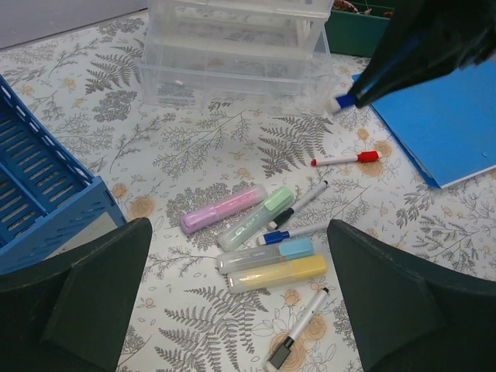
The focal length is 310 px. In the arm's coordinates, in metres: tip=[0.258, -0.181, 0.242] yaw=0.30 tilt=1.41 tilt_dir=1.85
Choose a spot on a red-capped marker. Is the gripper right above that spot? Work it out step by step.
Red-capped marker: pixel (367, 156)
Where the gripper would land: (213, 304)
Error right in the image ≈ 0.217 m
Error up in the image ≈ 0.211 m
Image right, in the arm's axes = (cos(yaw), sin(yaw)) = (cos(0.30), sin(0.30)) = (0.955, 0.296)
Image up, in the arm's axes = (-sin(yaw), cos(yaw)) = (-0.296, 0.955)
Move = error right × image right + error up × image up = 0.217 × (0.955, 0.296) + 0.211 × (-0.296, 0.955) = (0.145, 0.266) m
New position = tip + move = (0.258, -0.181) + (0.145, 0.266) = (0.403, 0.085) m
Distance to move = √(0.145² + 0.266²) = 0.303 m
Lined up (within 0.02 m)? 0.303 ≥ 0.02, so no
